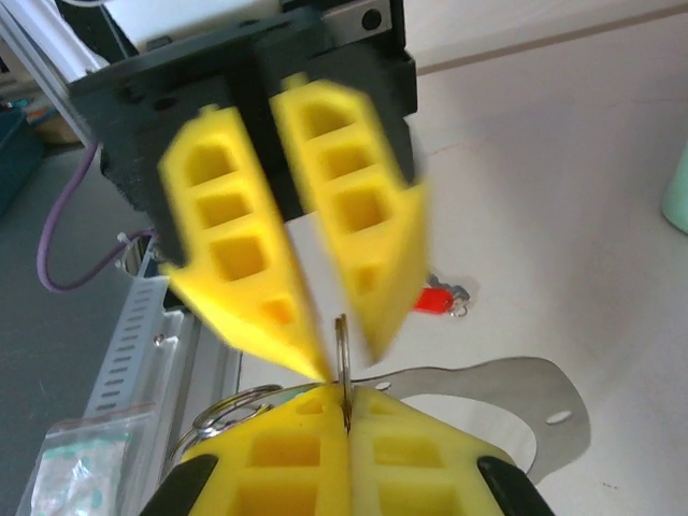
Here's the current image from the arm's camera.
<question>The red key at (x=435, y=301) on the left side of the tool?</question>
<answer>No.</answer>
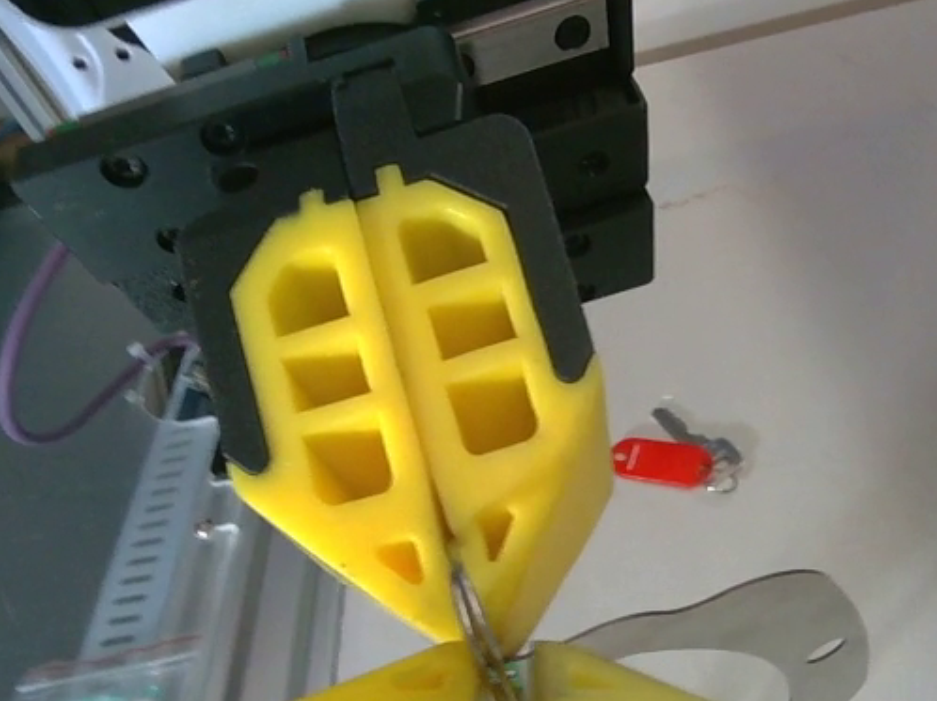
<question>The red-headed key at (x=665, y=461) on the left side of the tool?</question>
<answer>No.</answer>
